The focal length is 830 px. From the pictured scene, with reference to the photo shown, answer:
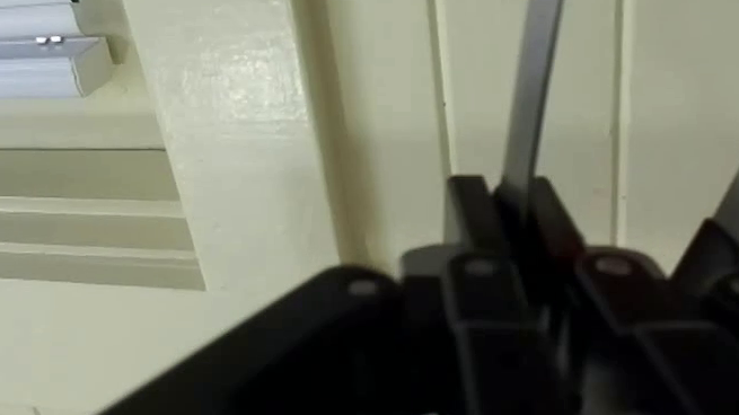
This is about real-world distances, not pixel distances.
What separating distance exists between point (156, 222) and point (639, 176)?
0.979 feet

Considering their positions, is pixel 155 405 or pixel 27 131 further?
pixel 27 131

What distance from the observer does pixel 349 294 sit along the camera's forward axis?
118 millimetres

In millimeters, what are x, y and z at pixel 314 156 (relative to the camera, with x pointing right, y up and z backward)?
(-28, 26, -418)

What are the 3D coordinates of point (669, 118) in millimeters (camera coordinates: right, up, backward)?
(141, 42, -393)

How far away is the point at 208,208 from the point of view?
0.45 m

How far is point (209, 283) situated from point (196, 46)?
15.1cm

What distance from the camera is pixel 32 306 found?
53.5cm

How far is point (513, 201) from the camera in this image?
0.16m

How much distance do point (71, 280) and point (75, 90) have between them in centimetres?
12.1

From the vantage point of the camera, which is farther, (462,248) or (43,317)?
(43,317)

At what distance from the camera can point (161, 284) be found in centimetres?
49.9

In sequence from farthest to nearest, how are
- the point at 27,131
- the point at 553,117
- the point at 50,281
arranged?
the point at 27,131
the point at 50,281
the point at 553,117

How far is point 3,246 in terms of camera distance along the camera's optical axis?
0.55 metres

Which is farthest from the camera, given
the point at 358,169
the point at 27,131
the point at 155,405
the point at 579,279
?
the point at 27,131

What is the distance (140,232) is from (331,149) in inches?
6.77

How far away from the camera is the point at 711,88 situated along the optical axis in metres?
0.38

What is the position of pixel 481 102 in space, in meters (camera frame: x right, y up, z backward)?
(0.054, 0.052, -0.405)

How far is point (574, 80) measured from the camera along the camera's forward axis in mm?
392

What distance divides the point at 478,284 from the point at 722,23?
0.957ft

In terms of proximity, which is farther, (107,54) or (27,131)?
(27,131)

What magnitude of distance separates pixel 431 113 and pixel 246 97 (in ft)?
0.30

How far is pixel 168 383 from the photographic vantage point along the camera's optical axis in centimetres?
10.0
